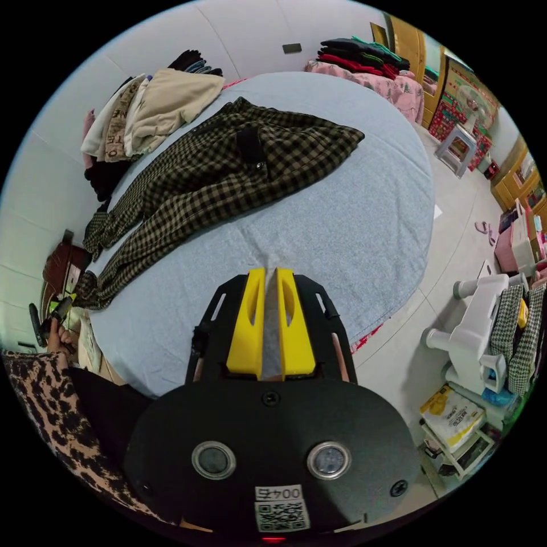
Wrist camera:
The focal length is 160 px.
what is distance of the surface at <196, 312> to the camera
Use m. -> ~0.248m
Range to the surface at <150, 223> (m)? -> ~0.290m
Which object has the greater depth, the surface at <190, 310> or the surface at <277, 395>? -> the surface at <190, 310>
